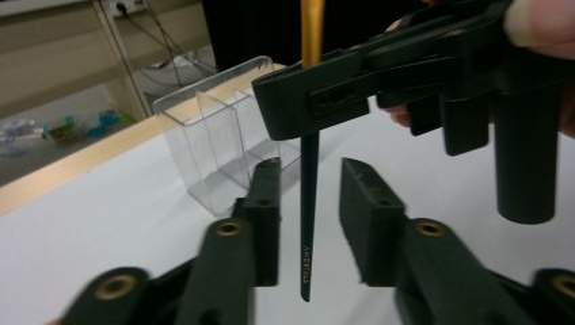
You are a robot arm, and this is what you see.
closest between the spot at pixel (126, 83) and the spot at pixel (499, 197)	spot at pixel (499, 197)
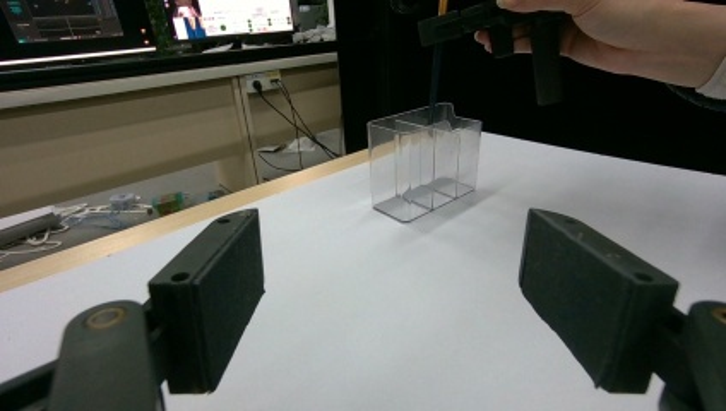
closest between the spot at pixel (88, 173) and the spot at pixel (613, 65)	spot at pixel (613, 65)
